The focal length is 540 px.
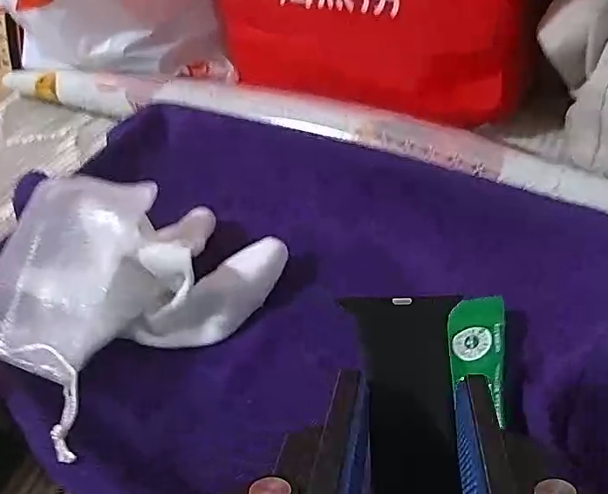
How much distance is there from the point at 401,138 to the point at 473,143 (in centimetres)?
3.9

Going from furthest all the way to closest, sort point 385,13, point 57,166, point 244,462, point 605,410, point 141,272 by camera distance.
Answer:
point 57,166, point 385,13, point 141,272, point 244,462, point 605,410

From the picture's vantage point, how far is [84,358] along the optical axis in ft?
0.702

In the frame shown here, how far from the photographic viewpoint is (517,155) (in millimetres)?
262

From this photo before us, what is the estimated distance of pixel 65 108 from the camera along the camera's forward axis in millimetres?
459

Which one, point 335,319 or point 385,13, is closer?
point 335,319

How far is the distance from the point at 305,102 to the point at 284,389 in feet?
0.595

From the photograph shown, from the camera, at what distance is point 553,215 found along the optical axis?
23.1 cm

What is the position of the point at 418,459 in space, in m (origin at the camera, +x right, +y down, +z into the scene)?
(0.025, 0.049, 0.115)

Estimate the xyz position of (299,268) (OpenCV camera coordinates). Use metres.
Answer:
(-0.002, 0.011, 0.272)

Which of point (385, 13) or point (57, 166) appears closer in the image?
point (385, 13)

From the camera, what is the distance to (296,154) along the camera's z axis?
0.984 feet

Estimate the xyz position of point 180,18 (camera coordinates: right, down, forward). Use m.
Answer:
(-0.109, -0.185, 0.408)

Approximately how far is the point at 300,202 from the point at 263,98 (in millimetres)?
85

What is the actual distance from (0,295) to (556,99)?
356mm

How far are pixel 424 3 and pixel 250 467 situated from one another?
0.866 feet

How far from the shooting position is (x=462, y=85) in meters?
0.314

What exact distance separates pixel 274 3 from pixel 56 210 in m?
0.208

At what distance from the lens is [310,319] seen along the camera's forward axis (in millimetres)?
248

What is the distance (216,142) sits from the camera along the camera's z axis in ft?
1.069

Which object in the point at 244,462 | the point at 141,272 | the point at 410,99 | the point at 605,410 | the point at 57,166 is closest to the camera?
the point at 605,410

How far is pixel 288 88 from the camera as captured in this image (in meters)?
0.398

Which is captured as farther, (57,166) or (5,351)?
(57,166)
